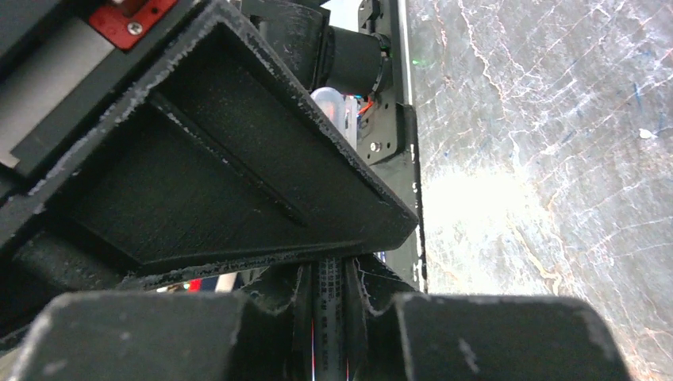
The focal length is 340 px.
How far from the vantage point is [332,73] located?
0.32m

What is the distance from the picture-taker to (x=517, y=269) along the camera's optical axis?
0.667 feet

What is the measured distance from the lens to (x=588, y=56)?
172mm

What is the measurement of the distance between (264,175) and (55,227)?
0.138ft

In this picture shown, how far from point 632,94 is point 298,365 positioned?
18.3 cm

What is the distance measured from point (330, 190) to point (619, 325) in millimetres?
155

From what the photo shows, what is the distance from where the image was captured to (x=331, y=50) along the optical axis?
12.43 inches

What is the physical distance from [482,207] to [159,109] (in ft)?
0.70

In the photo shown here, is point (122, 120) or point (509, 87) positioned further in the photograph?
point (509, 87)

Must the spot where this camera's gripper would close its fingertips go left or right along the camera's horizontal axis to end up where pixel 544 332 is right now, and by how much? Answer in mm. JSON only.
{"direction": "right", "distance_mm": 21}

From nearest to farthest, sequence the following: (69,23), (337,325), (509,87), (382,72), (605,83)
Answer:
1. (69,23)
2. (337,325)
3. (605,83)
4. (509,87)
5. (382,72)

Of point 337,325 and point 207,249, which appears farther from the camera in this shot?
point 337,325

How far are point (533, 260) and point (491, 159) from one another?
0.227 feet

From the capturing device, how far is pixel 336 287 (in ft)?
0.34

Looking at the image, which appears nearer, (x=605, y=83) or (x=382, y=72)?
(x=605, y=83)

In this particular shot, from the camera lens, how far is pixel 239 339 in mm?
37

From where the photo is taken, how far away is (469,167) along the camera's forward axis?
243 millimetres

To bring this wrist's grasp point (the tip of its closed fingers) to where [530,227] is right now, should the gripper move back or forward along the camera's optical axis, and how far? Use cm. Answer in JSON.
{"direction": "forward", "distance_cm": 4.7}

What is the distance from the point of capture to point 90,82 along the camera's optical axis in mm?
62

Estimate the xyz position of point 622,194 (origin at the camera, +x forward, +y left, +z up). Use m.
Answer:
(0.155, -0.131, -0.001)

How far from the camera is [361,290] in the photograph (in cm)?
7.8

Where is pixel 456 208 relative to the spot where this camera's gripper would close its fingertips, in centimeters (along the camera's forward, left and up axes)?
(10.4, -9.2, 0.4)

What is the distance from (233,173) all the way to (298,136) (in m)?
0.02

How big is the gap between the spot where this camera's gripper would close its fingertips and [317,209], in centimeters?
5.9

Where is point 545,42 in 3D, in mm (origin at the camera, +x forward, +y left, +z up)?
(193, -120, 85)

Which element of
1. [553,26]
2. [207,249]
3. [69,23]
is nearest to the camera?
[69,23]

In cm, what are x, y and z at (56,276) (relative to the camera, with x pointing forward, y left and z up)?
(6.6, 5.4, -1.6)
